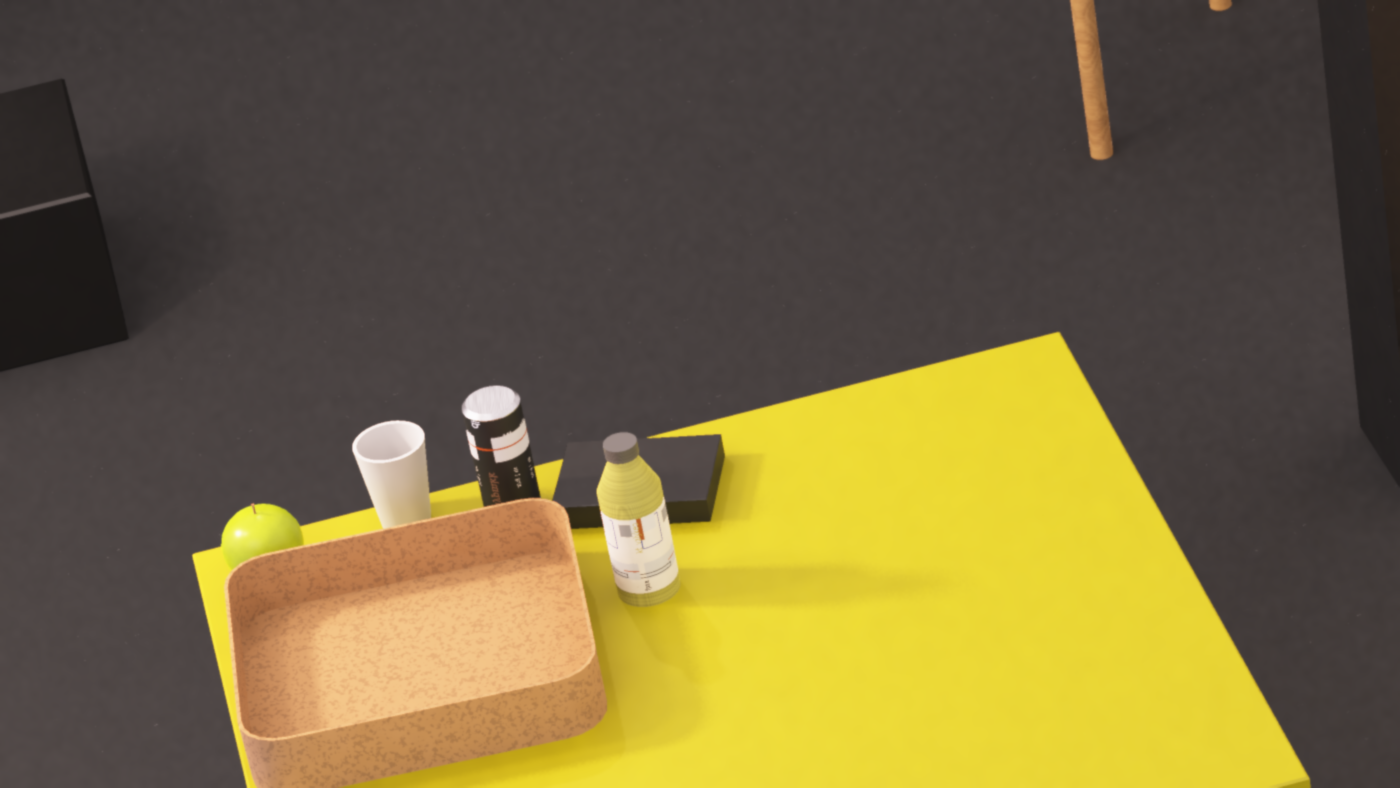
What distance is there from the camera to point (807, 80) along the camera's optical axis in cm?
625.2

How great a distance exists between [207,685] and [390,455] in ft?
3.283

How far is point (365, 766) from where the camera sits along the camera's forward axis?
13.381ft

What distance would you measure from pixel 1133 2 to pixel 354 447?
7.185ft

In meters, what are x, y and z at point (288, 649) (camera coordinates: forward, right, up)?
(4.263, -0.366, -0.227)

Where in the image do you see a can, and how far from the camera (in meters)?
[500,446], 4.304 meters

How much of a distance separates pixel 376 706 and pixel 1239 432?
155.6 centimetres

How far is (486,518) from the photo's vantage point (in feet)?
14.108

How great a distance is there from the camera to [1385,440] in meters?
5.288

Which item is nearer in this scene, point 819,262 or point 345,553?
point 345,553

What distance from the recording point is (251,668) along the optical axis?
424.7 cm

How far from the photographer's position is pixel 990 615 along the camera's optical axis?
4145 mm

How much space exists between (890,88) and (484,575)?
2.019 m

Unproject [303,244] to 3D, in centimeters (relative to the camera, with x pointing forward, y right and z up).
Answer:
(610.5, -50.5, 19.0)

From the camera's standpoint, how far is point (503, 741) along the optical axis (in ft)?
13.402

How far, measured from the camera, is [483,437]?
4.301m

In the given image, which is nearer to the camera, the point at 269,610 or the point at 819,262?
the point at 269,610

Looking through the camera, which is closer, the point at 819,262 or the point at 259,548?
the point at 259,548

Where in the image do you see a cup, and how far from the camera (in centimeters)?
(395, 471), 434.5 centimeters
